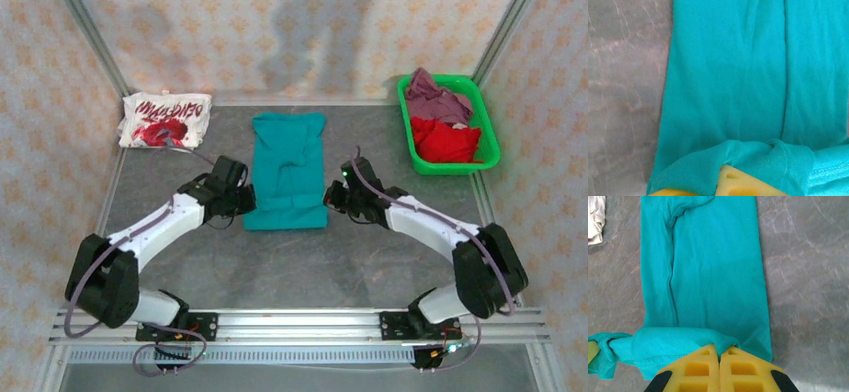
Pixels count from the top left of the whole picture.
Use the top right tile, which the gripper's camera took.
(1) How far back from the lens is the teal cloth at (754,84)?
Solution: 198 millimeters
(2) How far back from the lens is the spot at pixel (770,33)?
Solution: 207 millimeters
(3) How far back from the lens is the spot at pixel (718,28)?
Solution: 183 millimeters
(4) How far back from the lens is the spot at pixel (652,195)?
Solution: 66 millimeters
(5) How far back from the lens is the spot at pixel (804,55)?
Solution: 224 millimeters
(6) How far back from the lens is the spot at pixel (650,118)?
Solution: 165 millimeters
